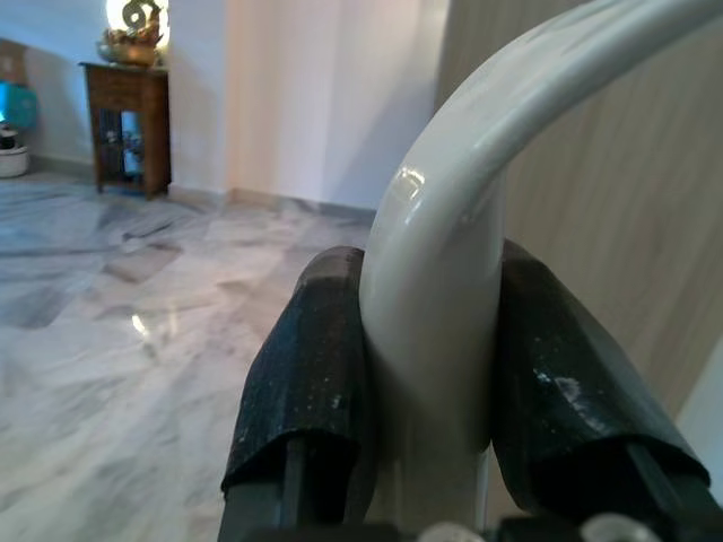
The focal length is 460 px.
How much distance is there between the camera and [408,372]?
0.065 m

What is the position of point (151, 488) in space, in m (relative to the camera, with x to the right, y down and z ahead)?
(-0.427, 0.453, 0.915)

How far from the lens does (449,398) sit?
6.7 centimetres

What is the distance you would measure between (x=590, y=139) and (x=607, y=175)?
5.1 centimetres

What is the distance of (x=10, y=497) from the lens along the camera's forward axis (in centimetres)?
86.8

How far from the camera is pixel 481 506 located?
0.081 meters

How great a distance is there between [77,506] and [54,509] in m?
0.036

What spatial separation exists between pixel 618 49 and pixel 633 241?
23.66 inches

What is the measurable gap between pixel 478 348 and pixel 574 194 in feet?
1.950

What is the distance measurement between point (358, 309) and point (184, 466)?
1069 millimetres

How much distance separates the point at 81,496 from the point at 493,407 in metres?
1.082

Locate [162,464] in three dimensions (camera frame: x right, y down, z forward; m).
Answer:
(-0.430, 0.429, 0.969)

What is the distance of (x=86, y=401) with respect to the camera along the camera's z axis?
1105 millimetres

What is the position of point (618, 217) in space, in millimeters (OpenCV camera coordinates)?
(331, -61, 590)

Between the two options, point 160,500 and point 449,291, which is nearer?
point 449,291

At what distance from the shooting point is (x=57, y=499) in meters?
0.872

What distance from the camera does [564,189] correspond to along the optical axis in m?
0.592

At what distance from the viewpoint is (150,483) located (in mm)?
925

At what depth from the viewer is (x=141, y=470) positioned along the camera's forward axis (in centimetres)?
95.2

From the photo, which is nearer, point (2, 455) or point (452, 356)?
point (452, 356)
